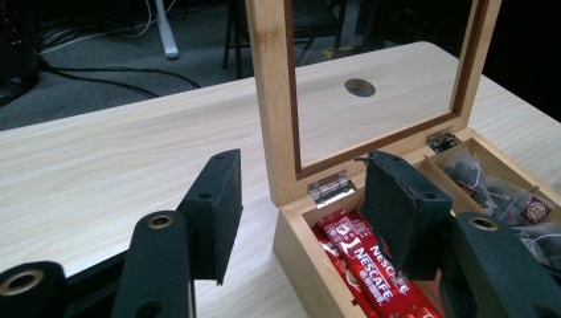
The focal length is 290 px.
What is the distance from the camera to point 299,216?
0.21 metres

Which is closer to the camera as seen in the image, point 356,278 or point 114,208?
point 356,278

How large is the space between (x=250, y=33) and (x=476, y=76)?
231 millimetres

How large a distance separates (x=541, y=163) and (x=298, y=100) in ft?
1.28

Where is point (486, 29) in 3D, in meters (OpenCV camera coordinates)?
(0.179, -0.113, 0.248)

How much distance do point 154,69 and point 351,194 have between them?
153.3cm

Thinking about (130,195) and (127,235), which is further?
(130,195)

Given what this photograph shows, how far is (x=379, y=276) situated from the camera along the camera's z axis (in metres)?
0.20

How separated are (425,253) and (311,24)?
0.491 feet

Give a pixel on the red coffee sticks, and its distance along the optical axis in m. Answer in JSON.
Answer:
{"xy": [369, 272], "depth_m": 0.206}

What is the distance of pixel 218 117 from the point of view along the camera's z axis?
0.38 meters

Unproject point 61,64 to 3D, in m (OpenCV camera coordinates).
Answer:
(-1.115, -0.483, 1.450)

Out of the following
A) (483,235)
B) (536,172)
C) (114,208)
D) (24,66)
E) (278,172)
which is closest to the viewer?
(483,235)

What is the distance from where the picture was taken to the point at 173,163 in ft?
1.07

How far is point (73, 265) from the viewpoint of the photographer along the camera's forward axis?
24.4 centimetres

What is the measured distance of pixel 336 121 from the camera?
0.734 ft

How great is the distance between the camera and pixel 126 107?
379 mm

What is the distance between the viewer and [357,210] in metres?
0.26
